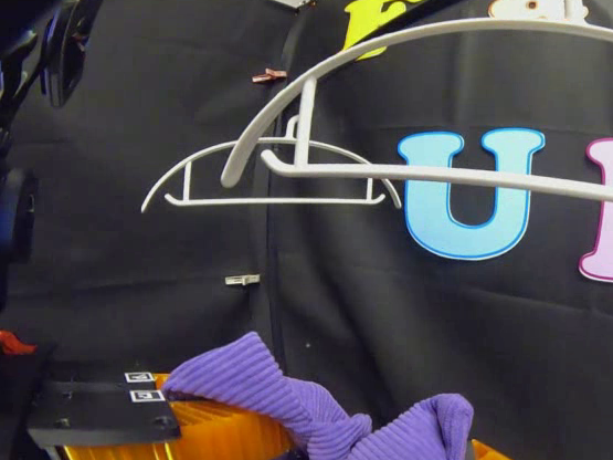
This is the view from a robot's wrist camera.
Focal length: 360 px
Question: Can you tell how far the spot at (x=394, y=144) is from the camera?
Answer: 80.6 centimetres or so.

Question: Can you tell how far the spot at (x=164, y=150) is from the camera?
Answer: 97.5 centimetres or so.

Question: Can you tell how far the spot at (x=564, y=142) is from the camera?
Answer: 51.8 centimetres or so.

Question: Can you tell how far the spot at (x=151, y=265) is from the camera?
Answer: 92.5 centimetres or so.

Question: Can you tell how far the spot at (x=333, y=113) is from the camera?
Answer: 93.1 centimetres or so.

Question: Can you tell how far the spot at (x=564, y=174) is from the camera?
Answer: 51.8 centimetres or so.

